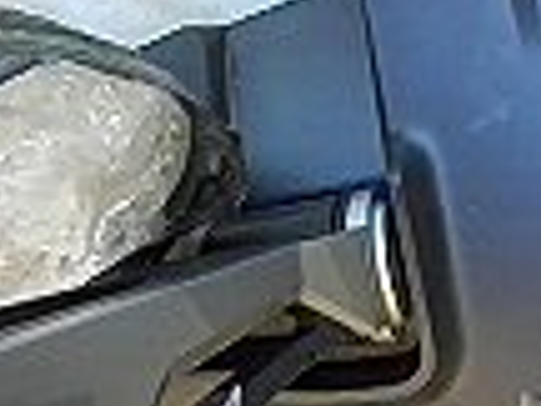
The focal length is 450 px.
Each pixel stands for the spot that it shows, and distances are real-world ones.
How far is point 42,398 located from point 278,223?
0.769 feet

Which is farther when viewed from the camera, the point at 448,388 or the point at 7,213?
the point at 448,388

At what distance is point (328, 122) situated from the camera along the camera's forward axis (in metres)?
0.450

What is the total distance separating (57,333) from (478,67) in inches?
14.61

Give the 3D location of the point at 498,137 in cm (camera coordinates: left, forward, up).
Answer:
(-19.0, 35.9, 5.4)

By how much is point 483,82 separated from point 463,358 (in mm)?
231

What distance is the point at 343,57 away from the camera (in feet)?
1.483

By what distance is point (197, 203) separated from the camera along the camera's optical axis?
0.328 meters

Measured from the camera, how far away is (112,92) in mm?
270

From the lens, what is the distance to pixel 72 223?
0.870 ft

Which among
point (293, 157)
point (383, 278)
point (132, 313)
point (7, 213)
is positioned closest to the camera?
point (132, 313)

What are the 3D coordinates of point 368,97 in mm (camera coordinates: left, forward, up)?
(-94, 425, 101)

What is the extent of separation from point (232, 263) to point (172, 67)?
41.0cm

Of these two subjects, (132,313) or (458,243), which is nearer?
(132,313)

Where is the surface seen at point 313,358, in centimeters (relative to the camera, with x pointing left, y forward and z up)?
(-2.7, 27.8, -9.6)

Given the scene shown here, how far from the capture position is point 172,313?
0.173 meters

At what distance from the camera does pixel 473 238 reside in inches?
13.93

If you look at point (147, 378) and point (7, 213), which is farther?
point (7, 213)

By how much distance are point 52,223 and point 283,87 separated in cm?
30.3

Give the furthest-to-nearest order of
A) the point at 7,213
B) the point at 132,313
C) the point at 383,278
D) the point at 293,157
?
the point at 293,157, the point at 383,278, the point at 7,213, the point at 132,313

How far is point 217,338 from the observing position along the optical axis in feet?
0.632

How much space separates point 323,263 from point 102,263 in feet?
0.441

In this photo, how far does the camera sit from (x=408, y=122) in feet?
1.298
